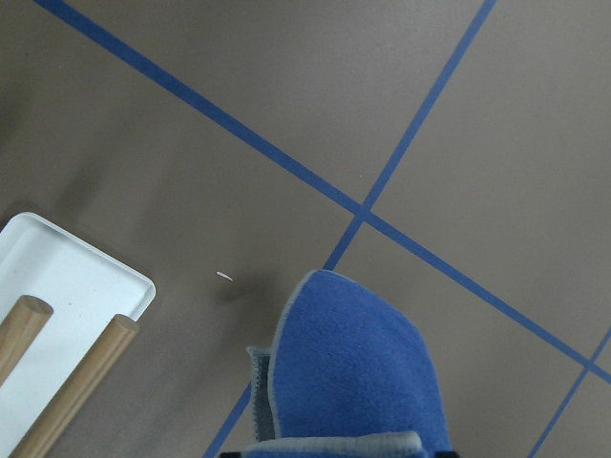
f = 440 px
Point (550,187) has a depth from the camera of 0.46 m.
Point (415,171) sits 0.39 m from the camera.
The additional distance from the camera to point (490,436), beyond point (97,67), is 0.23 m.
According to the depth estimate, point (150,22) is 0.29 m from the camera.
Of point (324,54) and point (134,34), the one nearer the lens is point (134,34).
